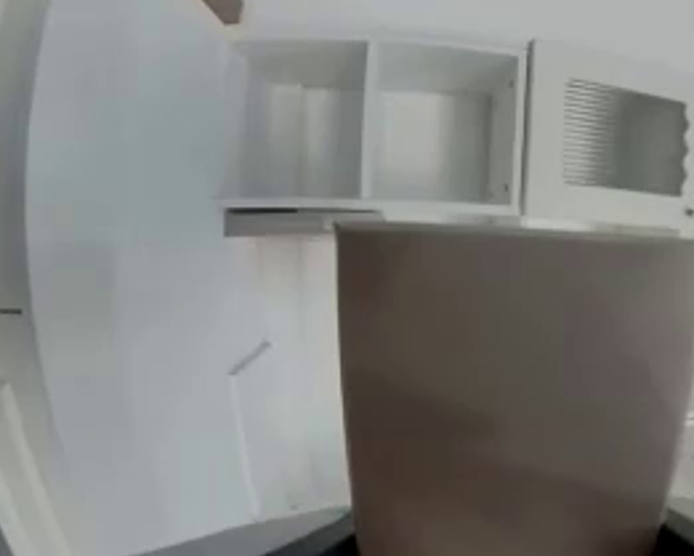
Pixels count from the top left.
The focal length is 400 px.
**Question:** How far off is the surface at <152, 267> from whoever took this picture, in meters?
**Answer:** about 0.574 m

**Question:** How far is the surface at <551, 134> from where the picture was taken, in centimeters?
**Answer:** about 58.2 cm

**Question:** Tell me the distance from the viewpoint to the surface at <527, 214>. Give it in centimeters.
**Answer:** about 60.2 cm

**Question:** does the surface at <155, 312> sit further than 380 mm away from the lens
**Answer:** yes

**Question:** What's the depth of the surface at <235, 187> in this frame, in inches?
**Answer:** about 32.1 in

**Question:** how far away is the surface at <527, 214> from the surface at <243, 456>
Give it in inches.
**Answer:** about 27.4 in

